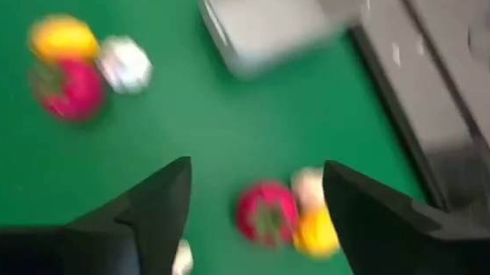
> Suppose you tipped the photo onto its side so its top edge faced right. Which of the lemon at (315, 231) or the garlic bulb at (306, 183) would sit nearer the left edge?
the lemon
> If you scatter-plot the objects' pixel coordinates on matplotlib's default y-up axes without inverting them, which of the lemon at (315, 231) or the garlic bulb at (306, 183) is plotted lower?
the garlic bulb
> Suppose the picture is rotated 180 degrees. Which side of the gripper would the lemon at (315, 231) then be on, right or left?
left
